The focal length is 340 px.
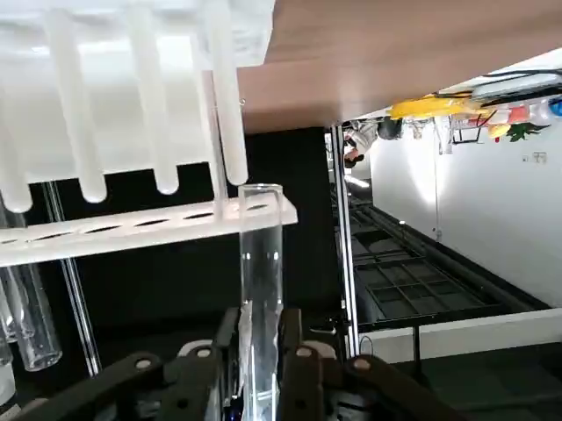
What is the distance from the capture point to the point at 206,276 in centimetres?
144.4

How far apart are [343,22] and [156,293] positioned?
144.6cm

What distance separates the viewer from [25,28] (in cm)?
12.5

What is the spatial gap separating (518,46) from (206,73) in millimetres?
290

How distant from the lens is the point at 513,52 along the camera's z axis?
0.316m

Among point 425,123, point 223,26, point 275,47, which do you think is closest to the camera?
point 223,26

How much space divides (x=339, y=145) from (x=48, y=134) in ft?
4.150

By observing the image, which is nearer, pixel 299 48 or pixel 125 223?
pixel 125 223

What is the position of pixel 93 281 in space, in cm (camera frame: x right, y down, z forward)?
(-78.7, 27.8, 141.0)

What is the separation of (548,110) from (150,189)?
129.5 centimetres

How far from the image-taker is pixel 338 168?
1370mm

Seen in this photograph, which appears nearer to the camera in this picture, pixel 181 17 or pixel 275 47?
pixel 181 17

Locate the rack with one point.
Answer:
(141,230)

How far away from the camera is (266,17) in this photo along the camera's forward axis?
0.501 feet

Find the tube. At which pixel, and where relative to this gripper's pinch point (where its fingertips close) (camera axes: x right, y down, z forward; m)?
(262, 264), offset (0.000, -0.031, -0.018)

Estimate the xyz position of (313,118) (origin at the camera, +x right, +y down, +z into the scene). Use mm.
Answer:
(79, -250, 882)

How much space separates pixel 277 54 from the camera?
233 millimetres

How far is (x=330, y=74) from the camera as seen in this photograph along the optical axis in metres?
0.321

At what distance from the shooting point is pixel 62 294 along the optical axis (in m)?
1.365
